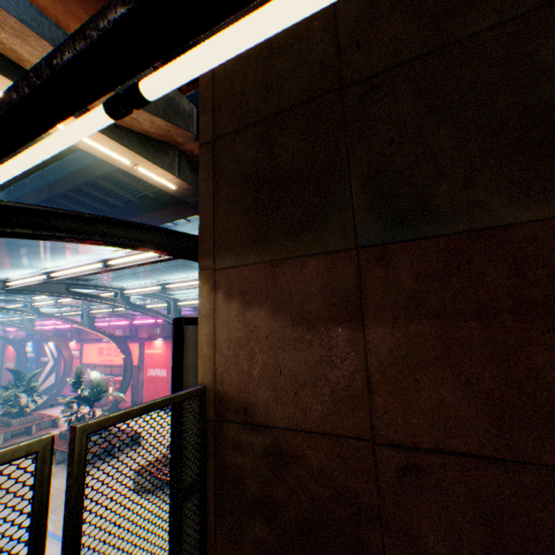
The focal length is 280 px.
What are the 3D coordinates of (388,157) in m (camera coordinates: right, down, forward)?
(0.91, -0.99, 2.29)

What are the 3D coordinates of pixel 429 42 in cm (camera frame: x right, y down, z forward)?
(124, -192, 226)

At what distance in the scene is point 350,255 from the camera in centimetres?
233

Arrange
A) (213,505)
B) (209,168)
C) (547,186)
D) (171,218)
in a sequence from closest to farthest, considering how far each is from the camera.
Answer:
(547,186) → (213,505) → (209,168) → (171,218)

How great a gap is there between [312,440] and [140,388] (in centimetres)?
2133

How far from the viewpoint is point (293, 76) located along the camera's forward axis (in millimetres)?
2818

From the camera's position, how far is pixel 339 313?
7.57ft

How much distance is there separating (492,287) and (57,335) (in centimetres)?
3219

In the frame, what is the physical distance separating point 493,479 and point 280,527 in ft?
5.41

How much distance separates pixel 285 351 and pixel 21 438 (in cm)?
1992

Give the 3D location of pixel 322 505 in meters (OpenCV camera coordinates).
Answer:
(0.35, 1.78, 2.18)

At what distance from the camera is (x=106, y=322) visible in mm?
20938

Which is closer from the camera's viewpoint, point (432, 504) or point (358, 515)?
point (432, 504)

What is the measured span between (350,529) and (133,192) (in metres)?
23.2

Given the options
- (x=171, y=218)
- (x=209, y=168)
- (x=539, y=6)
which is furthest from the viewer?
(x=171, y=218)

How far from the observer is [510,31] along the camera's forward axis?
6.62ft

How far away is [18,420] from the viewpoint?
594 inches

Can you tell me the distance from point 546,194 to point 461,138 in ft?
2.23

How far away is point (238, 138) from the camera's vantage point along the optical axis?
3041 millimetres

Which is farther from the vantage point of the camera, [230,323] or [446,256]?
[230,323]

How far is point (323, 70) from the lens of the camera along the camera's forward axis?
2674 mm

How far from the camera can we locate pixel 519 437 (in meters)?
1.72

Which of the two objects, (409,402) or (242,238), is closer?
(409,402)
